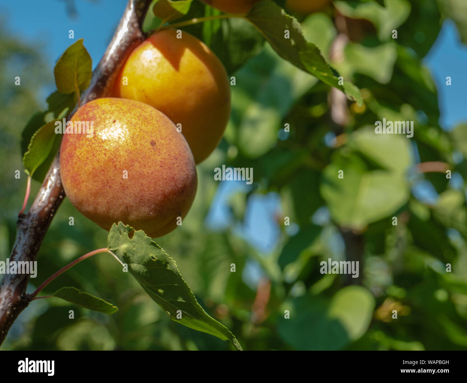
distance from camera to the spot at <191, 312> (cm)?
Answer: roughly 19.1 cm
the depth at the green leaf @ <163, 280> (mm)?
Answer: roughly 188 mm
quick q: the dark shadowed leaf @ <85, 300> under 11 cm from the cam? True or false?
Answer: false
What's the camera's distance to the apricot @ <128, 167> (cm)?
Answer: roughly 19.9 cm
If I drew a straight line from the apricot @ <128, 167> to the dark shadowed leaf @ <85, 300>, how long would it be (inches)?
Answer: roughly 1.7 in
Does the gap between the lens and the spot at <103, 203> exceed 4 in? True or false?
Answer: true
